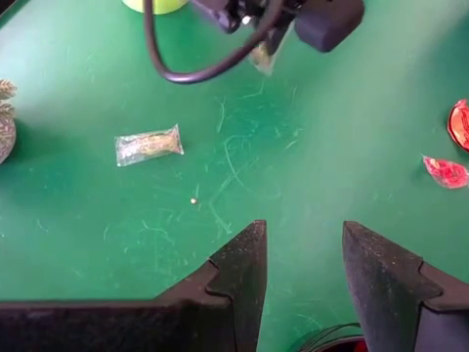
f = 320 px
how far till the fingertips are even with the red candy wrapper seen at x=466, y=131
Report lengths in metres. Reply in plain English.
Ignoring sideways offset, the red candy wrapper seen at x=466, y=131 is ahead of the fingertips along the gripper's axis by 0.303 m.

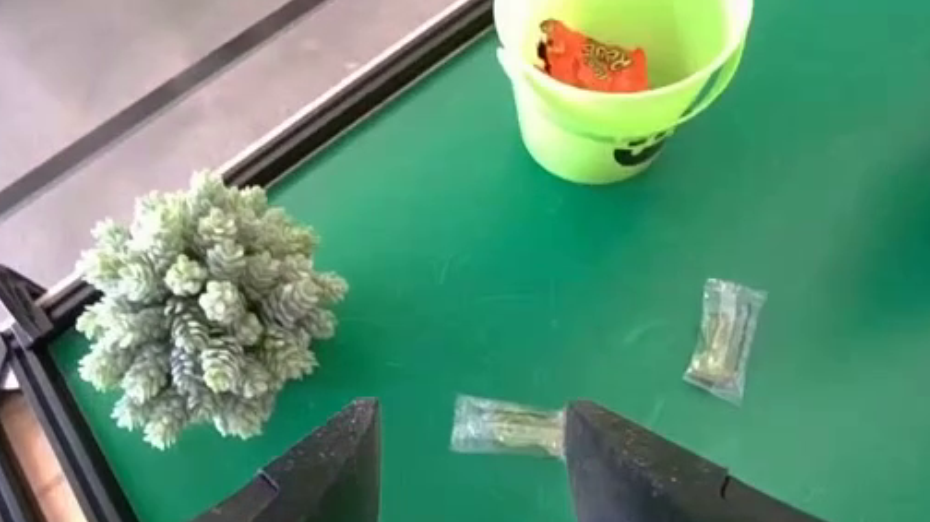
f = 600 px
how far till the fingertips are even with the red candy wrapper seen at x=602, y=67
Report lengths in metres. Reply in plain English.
Ignoring sideways offset, the red candy wrapper seen at x=602, y=67 is ahead of the fingertips along the gripper's axis by 0.358 m.

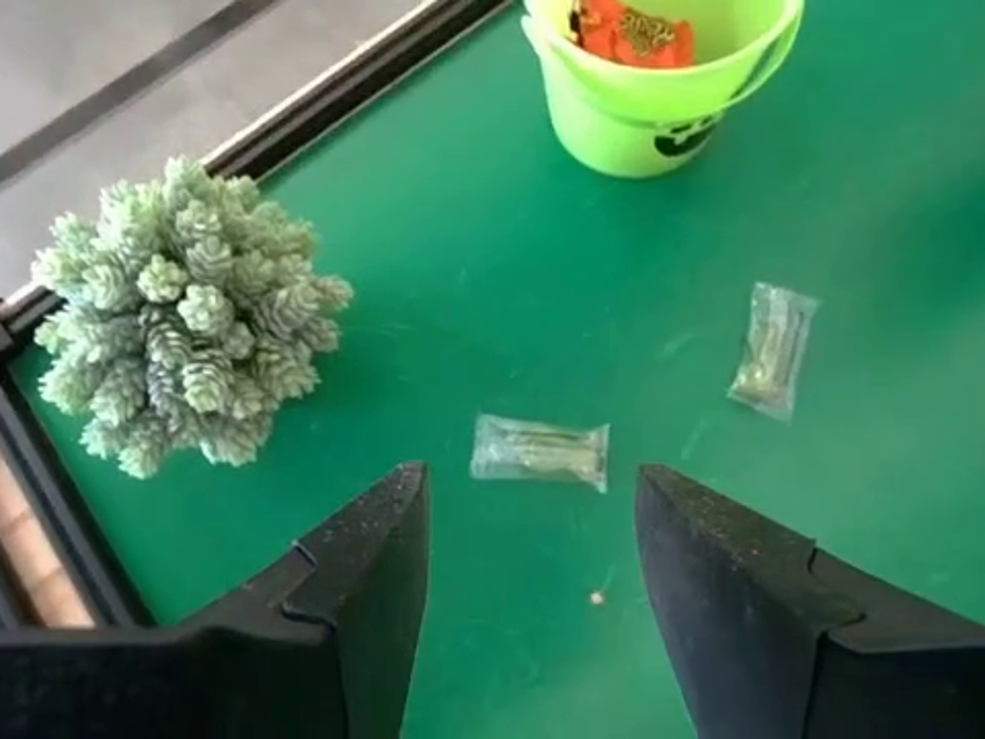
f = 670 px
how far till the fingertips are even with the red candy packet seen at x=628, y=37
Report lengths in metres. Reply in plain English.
Ignoring sideways offset, the red candy packet seen at x=628, y=37 is ahead of the fingertips along the gripper's axis by 0.355 m.

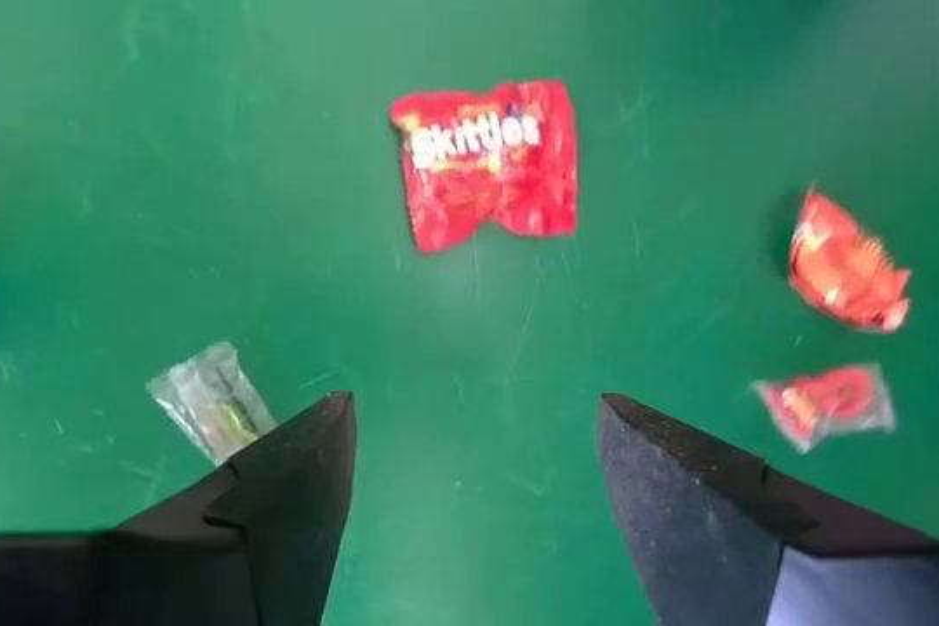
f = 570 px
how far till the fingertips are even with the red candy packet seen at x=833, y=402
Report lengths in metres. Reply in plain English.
Ignoring sideways offset, the red candy packet seen at x=833, y=402 is ahead of the fingertips along the gripper's axis by 0.151 m.

